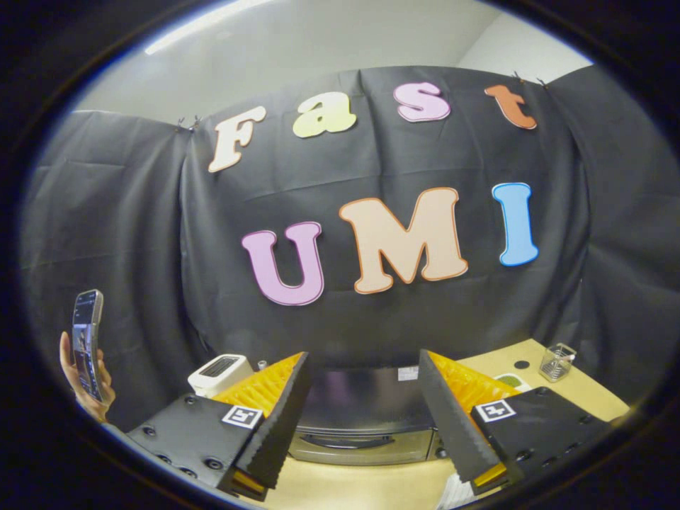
- what is distance of the spot at column 430, row 202 to the camera
Report lengths in metres. No need to be exact.
= 0.65
- How far does the spot at column 363, row 145 lie from the point of view of this shot? Report lengths in metres. No need to be exact.
= 0.68
- Estimate the camera's range to the spot at column 275, row 273. Report lengths in metres. No need to be exact.
= 0.78
- How much distance separates the camera from the spot at column 537, row 295? Report lengths in metres. No need to be exact.
= 0.60
- depth from camera for the spot at column 521, row 178
Report lengths in metres. No need to be exact.
= 0.58
- Looking at this photo, what's the depth of the spot at column 386, row 110? Report lengths in metres. No need to be exact.
= 0.66
- From where this photo was taken, how far away is the spot at column 490, row 166? Report lengths in metres. No need to be exact.
= 0.60
